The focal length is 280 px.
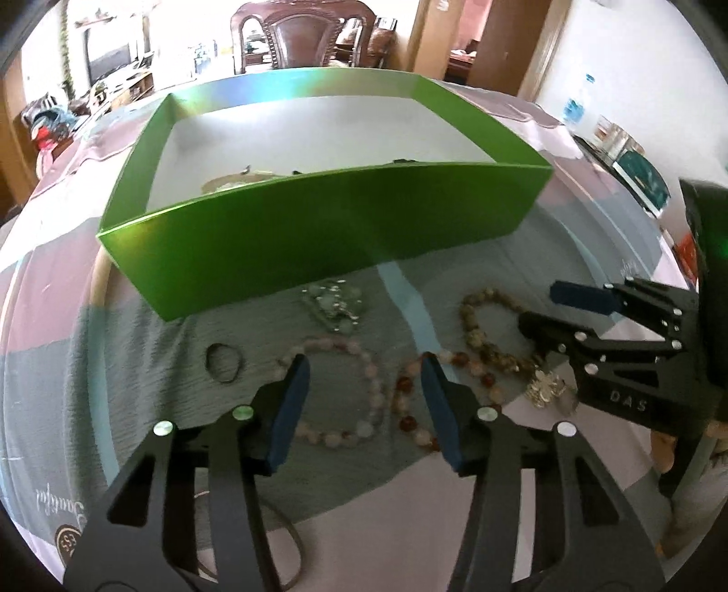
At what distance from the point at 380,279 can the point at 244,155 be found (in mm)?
176

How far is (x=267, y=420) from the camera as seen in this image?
0.072 meters

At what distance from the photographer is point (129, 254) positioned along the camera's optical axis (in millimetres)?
83

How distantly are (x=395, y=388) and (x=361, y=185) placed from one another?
0.095 m

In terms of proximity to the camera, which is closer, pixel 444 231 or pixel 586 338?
pixel 586 338

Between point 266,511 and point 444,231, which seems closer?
point 266,511

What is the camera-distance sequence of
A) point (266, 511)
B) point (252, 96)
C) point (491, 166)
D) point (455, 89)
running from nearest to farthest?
point (266, 511) → point (491, 166) → point (252, 96) → point (455, 89)

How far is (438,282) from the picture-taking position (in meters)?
0.171

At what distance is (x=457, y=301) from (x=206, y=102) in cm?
27.6

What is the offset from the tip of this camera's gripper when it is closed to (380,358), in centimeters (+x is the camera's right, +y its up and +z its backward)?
(0.8, 0.0, -0.8)

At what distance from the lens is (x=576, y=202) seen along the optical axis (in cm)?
28.6

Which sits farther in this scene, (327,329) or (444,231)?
(444,231)

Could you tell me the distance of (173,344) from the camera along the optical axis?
0.393 ft

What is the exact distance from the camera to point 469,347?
149 mm

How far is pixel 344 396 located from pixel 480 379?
0.074 meters

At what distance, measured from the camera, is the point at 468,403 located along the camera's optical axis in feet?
0.263

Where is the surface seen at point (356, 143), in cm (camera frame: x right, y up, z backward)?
(-0.8, 14.4, -25.1)

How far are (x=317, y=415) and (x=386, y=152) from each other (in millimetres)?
235

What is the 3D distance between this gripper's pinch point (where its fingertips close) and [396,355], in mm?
19

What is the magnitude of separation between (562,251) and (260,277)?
0.841 feet

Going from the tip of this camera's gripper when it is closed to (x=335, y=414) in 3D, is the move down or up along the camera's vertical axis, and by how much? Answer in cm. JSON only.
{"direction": "down", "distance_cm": 2.3}

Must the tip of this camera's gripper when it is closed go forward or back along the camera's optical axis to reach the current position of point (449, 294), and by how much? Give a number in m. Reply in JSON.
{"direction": "forward", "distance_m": 0.037}

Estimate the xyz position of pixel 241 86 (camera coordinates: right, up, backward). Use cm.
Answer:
(-11.5, 19.0, -19.3)

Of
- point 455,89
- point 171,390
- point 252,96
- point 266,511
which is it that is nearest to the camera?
point 266,511

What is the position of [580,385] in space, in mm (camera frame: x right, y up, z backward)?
(102, -46, -97)

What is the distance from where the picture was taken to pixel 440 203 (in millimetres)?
143

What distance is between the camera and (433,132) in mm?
269
